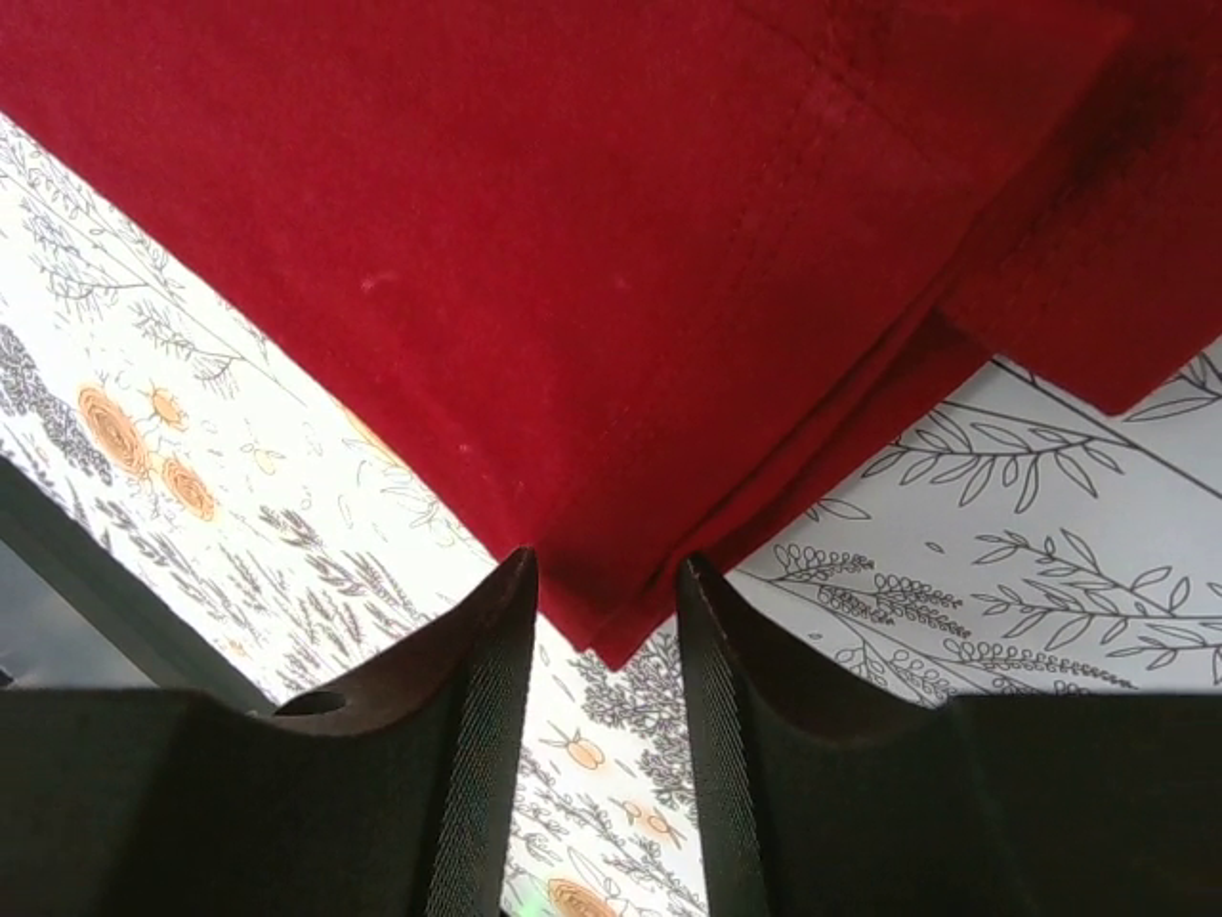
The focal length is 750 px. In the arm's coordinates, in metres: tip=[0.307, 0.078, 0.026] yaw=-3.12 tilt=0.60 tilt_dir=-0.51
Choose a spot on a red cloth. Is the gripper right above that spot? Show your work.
Red cloth: pixel (634, 262)
Going straight down, the gripper lands at: (615, 551)
Error right in the picture ≈ 0.000 m
Error up in the picture ≈ 0.058 m
Picture right, in the arm's axes = (cos(yaw), sin(yaw)) = (cos(-3.12), sin(-3.12)) = (-1.000, -0.022)
Picture up, in the arm's axes = (-sin(yaw), cos(yaw)) = (0.022, -1.000)
Move = error right × picture right + error up × picture up = 0.000 × (-1.000, -0.022) + 0.058 × (0.022, -1.000) = (0.001, -0.058) m
Goal = tip + move = (0.307, 0.078) + (0.001, -0.058) = (0.308, 0.020) m
Distance to move = √(0.001² + (-0.058)²) = 0.058 m
Lined up (within 0.02 m)? 0.058 ≥ 0.02, so no
